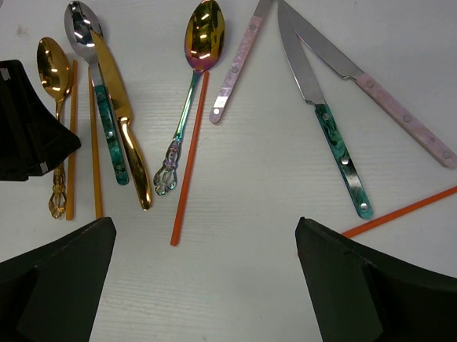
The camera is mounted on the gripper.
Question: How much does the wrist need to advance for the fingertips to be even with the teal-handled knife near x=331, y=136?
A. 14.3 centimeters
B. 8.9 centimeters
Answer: A. 14.3 centimeters

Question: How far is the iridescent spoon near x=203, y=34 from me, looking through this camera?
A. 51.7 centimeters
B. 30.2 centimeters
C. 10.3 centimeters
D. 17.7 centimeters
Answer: B. 30.2 centimeters

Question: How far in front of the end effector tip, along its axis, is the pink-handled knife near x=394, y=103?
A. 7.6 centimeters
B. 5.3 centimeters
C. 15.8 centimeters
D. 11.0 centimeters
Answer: C. 15.8 centimeters

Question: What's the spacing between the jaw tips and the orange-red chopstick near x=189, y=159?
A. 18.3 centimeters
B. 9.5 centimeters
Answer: A. 18.3 centimeters

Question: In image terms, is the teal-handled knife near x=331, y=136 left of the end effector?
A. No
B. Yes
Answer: A. No

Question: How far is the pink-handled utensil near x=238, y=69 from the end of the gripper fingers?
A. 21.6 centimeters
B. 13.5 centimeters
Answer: A. 21.6 centimeters

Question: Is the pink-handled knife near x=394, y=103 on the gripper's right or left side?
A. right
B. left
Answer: A. right

